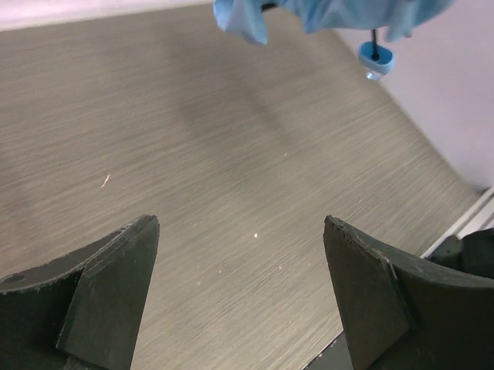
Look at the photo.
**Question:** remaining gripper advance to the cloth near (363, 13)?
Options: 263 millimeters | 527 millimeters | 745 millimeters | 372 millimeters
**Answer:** 263 millimeters

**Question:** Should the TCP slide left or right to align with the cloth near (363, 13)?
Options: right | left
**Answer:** right

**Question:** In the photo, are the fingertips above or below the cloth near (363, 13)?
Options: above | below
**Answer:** below

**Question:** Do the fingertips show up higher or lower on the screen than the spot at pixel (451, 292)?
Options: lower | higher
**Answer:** higher

